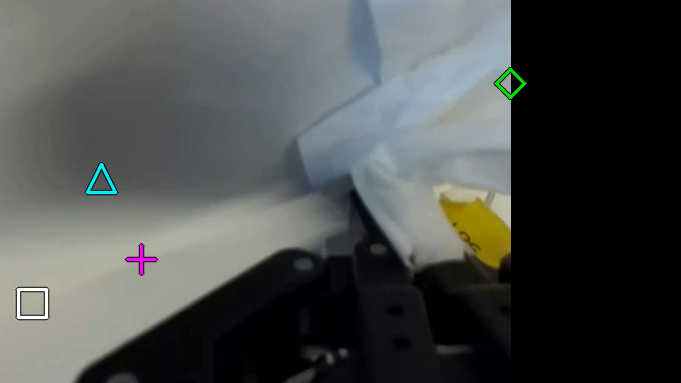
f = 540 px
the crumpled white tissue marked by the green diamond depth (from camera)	14.0 centimeters
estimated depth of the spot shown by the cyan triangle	12.1 centimeters
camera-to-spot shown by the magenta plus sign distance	14.7 centimeters
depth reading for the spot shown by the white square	14.0 centimeters
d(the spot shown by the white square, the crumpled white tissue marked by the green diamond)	13.5 centimeters
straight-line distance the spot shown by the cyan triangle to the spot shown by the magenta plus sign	3.4 centimeters
